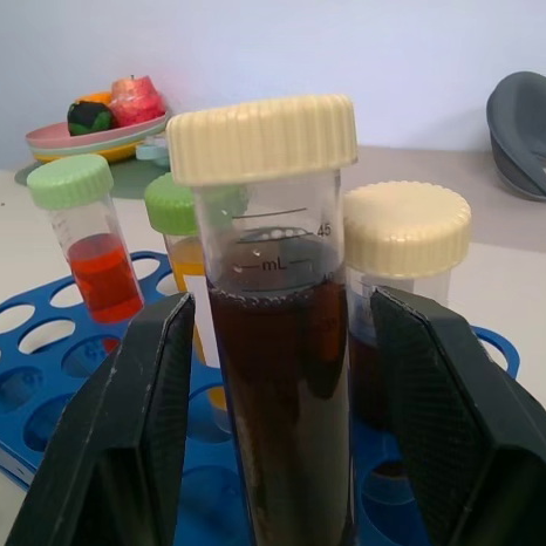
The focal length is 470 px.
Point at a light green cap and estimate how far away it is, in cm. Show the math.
Pixel: (69, 182)
Edge pixels: (31, 192), (110, 172)
Size in the image = sqrt((110 - 31)**2 + (192 - 172)**2) = 81 px
Actual size ~ 3.4 cm
Depth = focal length * actual size / size in the image = 470 * 3.4 / 81 = 19.7 cm
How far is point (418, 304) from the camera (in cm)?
8.5
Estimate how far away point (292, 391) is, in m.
0.087
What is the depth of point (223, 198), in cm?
7.9
